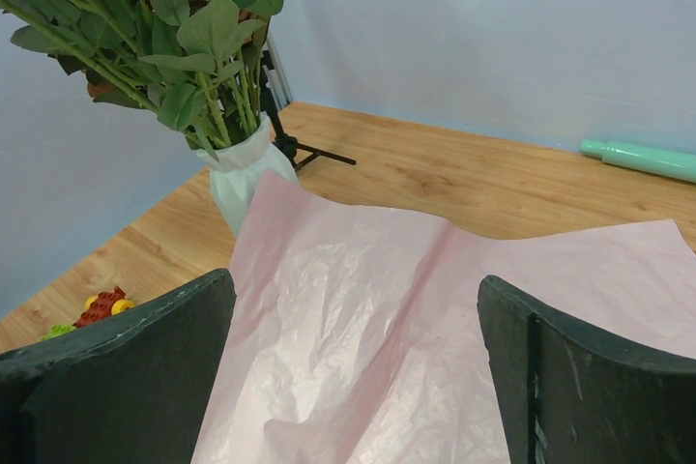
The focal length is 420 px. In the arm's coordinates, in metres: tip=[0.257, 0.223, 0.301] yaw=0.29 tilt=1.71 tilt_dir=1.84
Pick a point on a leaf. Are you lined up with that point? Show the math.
Leaf: at (199, 63)
Where the gripper would land if it went straight down: below the picture
Offset right in the picture ≈ -0.093 m
Offset up in the picture ≈ 0.151 m
Picture right, in the arm's axes = (cos(yaw), sin(yaw)) = (cos(0.29), sin(0.29)) = (0.958, 0.286)
Picture up, in the arm's axes = (-sin(yaw), cos(yaw)) = (-0.286, 0.958)
Move = offset right × picture right + offset up × picture up = -0.093 × (0.958, 0.286) + 0.151 × (-0.286, 0.958) = (-0.132, 0.118) m
Goal = tip + move = (0.257, 0.223) + (-0.132, 0.118) = (0.125, 0.341) m
Distance to move = √((-0.132)² + 0.118²) = 0.177 m
Lined up (within 0.02 m)? 0.177 ≥ 0.02, so no
